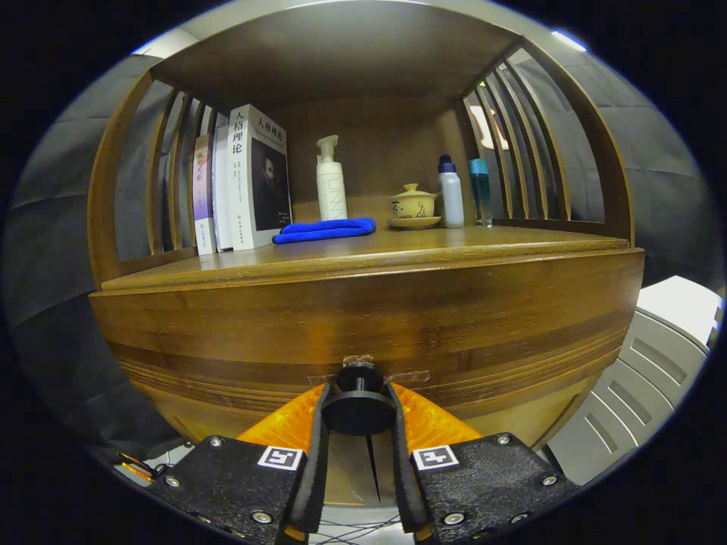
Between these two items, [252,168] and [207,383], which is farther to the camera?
[252,168]

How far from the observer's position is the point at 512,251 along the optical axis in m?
0.124

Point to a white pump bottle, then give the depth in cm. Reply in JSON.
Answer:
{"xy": [331, 181], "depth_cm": 35.7}

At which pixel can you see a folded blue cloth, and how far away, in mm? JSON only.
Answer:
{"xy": [325, 229], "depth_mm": 324}

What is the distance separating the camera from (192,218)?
30.6 centimetres

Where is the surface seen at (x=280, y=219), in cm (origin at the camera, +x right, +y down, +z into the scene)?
(-13.9, -10.4, 39.4)

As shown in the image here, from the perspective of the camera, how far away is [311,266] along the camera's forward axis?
0.126 meters

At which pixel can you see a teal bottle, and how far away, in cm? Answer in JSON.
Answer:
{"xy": [480, 191], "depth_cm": 37.7}

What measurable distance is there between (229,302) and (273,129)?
398mm

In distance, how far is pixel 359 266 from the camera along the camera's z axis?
0.126 meters

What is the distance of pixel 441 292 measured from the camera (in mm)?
121

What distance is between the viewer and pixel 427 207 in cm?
35.5

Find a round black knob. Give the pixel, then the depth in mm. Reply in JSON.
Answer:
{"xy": [358, 406], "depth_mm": 98}

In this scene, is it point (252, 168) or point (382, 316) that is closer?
point (382, 316)

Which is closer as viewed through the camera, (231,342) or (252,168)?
(231,342)

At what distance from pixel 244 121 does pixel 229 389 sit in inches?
14.61

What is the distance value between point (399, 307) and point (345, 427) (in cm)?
7.4

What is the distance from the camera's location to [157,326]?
129 mm

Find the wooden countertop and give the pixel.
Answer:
(397, 246)

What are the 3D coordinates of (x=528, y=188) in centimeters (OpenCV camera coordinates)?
(25.1, -15.0, 29.5)

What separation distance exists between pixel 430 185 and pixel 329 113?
27.9 centimetres

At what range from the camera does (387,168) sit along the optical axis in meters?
0.453
